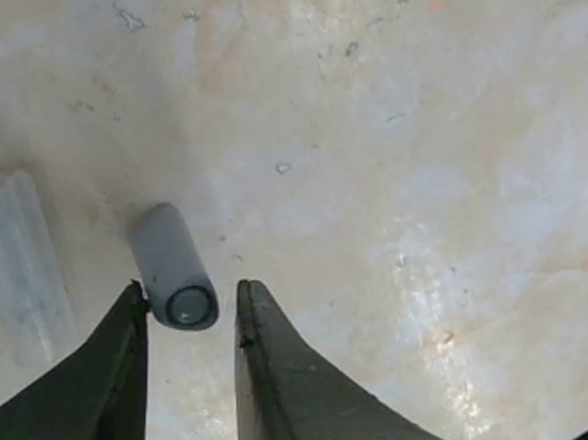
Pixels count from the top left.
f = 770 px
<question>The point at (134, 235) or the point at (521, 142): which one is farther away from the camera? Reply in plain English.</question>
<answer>Depth comparison of the point at (134, 235) and the point at (521, 142): the farther is the point at (521, 142).</answer>
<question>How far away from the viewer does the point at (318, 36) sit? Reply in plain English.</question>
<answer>From the viewpoint of this photo, the point at (318, 36) is 6.2 in away.</answer>
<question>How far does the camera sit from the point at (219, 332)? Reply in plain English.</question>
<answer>From where the picture was taken, the point at (219, 332) is about 7.1 in away.</answer>
